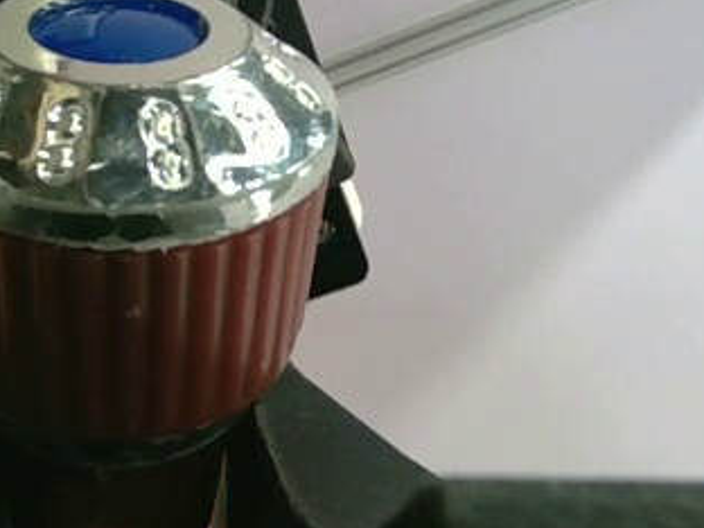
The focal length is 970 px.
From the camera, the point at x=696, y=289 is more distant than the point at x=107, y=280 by 77.2 centimeters.
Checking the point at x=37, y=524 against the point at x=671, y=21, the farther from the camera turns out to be the point at x=671, y=21.
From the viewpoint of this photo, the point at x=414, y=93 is 101.6 centimeters away.
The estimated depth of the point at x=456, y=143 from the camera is 97.5 centimeters.
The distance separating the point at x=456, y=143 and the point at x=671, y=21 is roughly 22.9 centimeters.
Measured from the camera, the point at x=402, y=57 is 102.4 centimeters away.
